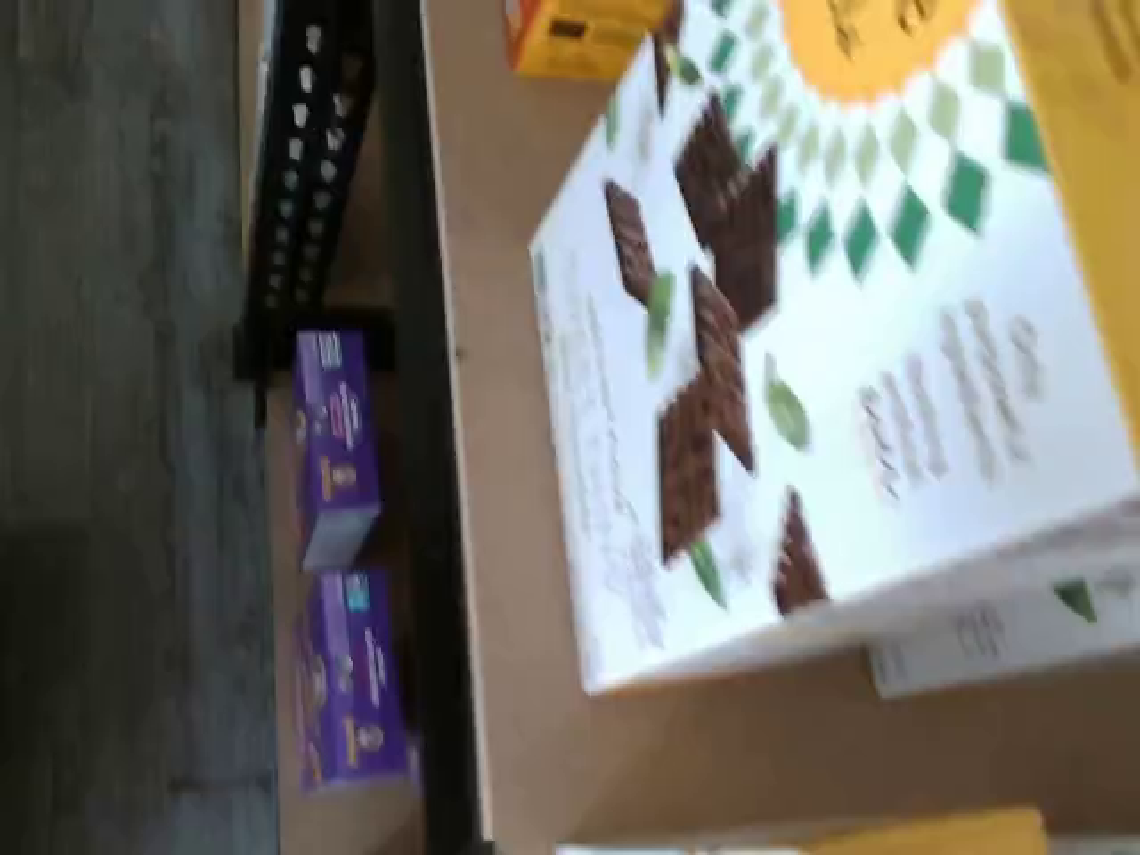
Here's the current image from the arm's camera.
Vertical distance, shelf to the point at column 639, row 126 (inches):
3.6
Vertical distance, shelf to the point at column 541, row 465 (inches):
0.0
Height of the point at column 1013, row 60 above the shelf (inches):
7.8
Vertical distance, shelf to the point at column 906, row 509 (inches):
6.2
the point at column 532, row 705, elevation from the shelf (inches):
0.0
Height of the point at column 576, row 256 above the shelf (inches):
1.6
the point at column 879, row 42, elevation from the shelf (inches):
6.9
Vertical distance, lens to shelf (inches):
11.4
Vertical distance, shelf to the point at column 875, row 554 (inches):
5.7
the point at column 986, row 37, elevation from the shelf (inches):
7.7
